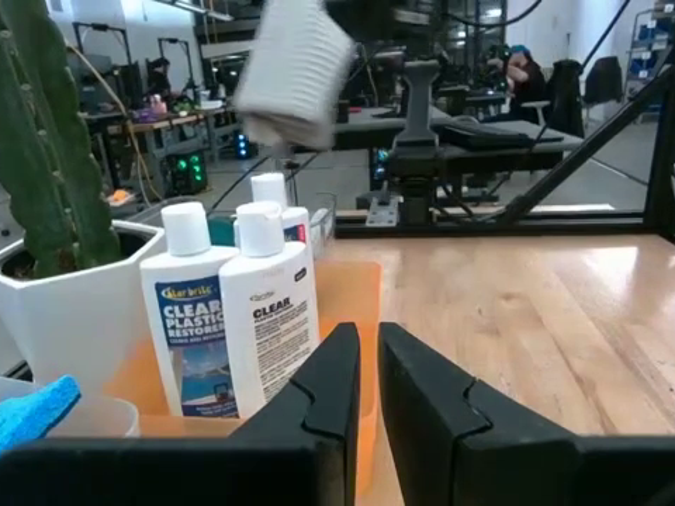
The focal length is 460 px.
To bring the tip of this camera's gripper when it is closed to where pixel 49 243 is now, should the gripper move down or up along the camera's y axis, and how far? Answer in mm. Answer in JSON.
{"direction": "up", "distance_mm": 27}

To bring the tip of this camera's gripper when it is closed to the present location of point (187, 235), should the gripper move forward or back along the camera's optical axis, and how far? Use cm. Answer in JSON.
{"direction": "forward", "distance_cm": 16.2}

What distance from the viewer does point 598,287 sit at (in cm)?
53.8

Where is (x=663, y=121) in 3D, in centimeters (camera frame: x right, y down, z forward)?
(45.2, -18.3, 64.7)

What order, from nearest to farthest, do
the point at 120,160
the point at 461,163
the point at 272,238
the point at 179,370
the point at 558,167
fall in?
the point at 272,238
the point at 179,370
the point at 558,167
the point at 461,163
the point at 120,160

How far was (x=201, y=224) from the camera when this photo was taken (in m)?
0.276

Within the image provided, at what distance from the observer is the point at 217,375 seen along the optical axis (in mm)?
298

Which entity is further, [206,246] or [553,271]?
[553,271]

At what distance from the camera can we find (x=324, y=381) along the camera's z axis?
0.241 feet

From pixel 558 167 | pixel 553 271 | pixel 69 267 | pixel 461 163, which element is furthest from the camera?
pixel 461 163

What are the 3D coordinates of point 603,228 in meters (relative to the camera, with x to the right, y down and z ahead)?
(0.402, -0.037, 0.700)

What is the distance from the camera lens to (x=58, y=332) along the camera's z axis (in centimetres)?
31.7

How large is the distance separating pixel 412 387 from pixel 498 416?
0.055 feet

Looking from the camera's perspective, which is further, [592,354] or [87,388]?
[592,354]

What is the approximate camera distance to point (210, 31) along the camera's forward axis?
4585 millimetres

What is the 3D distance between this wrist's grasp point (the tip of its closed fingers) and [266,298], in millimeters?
165

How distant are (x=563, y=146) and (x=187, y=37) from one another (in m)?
4.471

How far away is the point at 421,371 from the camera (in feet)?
0.256

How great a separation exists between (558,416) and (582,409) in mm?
21

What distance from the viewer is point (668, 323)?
45.4cm

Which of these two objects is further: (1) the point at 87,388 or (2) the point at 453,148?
(2) the point at 453,148

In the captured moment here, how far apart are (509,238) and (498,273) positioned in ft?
0.453

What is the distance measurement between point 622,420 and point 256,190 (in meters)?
0.321

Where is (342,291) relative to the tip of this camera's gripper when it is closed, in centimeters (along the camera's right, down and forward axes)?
(-0.1, 2.1, 37.6)

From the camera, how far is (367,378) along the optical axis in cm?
39.7

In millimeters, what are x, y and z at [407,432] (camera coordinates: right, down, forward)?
(12, 32, 80)

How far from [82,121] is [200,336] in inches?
7.25
